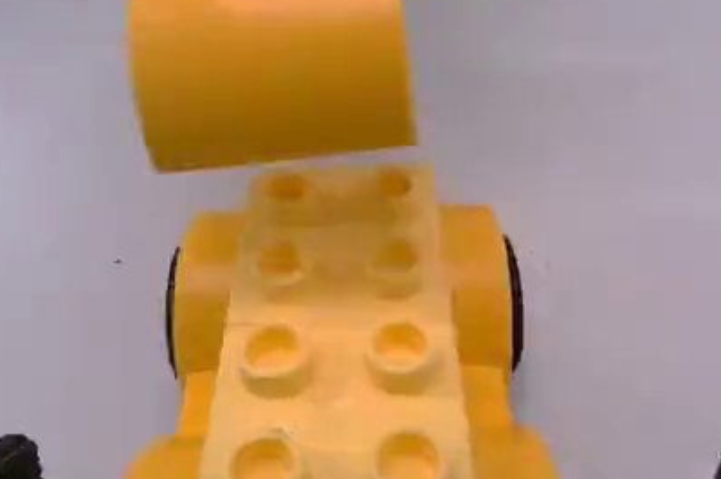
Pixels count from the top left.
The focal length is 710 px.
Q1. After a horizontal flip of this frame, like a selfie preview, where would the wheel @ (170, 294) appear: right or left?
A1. Right.

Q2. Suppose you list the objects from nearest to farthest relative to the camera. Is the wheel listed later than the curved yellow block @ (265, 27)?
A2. Yes.

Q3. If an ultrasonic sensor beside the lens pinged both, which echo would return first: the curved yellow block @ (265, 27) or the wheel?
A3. The curved yellow block.

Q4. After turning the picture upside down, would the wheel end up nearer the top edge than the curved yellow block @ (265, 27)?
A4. Yes.

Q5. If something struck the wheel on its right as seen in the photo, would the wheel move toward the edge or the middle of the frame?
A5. The edge.

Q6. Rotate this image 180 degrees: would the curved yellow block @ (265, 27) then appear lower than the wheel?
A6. Yes.

